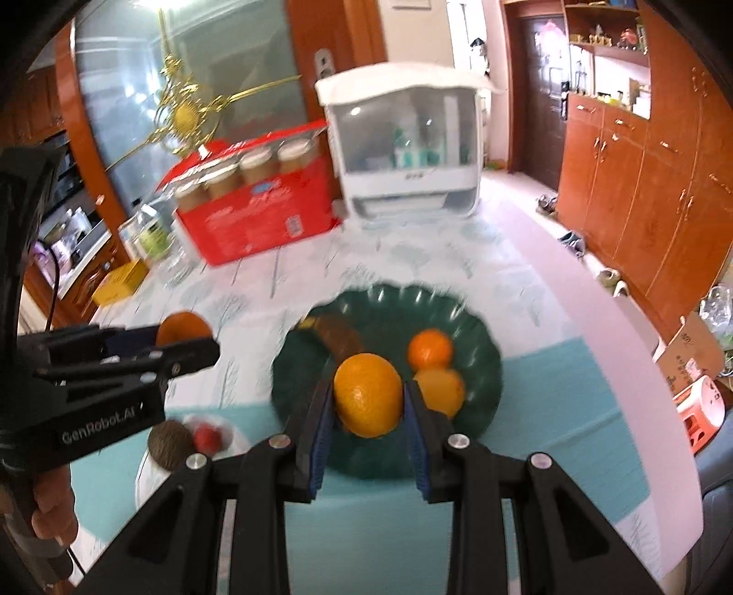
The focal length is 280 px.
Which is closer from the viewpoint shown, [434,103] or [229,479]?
[229,479]

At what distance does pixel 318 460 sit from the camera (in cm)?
7.5

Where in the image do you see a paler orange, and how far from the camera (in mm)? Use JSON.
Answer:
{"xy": [368, 395], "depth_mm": 104}

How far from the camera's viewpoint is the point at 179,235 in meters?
0.506

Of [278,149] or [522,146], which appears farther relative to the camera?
[522,146]

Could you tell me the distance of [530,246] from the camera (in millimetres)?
416

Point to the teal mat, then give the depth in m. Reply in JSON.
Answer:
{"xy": [541, 440], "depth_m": 0.215}

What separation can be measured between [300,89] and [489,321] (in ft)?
1.994

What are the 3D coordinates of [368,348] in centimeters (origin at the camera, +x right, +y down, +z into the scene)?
(0.1, 3.8, 31.4)

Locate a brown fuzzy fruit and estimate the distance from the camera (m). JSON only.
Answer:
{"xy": [171, 443], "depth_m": 0.210}

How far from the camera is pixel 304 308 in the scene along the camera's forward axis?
0.387 meters

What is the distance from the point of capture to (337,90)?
325 mm

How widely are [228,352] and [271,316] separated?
3.18 inches

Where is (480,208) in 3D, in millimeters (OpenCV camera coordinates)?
(235, -223, 521)

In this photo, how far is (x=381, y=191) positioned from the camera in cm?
44.0

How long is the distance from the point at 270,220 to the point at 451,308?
1.152ft

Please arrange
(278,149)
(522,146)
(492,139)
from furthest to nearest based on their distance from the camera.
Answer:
1. (492,139)
2. (522,146)
3. (278,149)

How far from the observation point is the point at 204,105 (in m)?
0.427

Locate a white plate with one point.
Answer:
(145, 476)

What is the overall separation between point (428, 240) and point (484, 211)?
168mm

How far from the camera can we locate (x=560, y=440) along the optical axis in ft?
0.685
